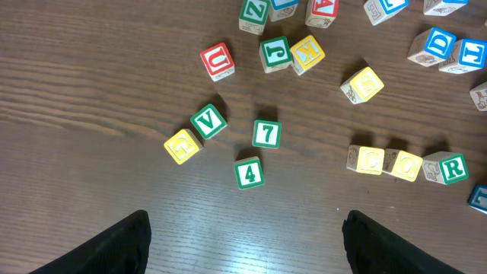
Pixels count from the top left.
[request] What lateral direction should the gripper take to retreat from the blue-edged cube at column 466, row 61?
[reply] Left
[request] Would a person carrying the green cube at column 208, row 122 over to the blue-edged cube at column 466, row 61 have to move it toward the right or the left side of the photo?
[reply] Right
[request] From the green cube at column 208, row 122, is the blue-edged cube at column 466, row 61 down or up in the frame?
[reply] Up
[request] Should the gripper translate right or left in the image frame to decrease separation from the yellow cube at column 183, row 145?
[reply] Left
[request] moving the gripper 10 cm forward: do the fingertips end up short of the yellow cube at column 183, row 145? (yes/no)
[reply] Yes
